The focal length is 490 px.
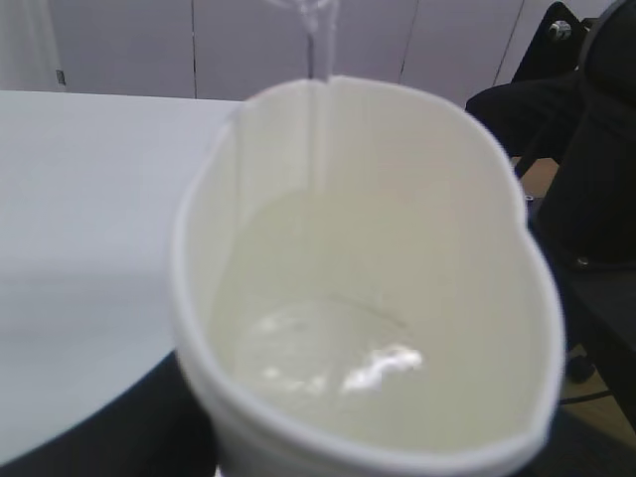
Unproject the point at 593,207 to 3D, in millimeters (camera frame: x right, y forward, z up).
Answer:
(177, 316, 10)

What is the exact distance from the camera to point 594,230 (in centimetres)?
32.1

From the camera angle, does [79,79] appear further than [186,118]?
Yes

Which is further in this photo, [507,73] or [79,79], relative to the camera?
[507,73]

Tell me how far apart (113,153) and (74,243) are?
0.121 meters

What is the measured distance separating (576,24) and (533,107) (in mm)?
277

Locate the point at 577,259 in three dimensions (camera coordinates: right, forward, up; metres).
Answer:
(0.173, 0.328, -0.025)

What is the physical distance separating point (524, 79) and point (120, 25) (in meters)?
1.120

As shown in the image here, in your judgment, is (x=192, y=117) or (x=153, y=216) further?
(x=192, y=117)

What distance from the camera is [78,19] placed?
1349 mm

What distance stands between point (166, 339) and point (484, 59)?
5.595 feet

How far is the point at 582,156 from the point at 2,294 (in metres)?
0.368

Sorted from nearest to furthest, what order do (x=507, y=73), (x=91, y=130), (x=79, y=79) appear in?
(x=91, y=130) < (x=79, y=79) < (x=507, y=73)

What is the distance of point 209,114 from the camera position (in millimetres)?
504

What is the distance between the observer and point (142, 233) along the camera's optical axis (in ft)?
1.148

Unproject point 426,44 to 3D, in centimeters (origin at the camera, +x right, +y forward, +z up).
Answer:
(36.0, 162.9, 59.2)

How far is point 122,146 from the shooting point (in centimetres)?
43.8

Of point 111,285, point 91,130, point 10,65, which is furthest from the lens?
point 10,65

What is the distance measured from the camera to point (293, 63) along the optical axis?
62.99 inches

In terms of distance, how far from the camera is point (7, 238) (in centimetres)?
33.0

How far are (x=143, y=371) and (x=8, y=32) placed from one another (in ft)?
3.727

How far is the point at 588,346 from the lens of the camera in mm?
304

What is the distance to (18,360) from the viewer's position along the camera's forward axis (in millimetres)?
260
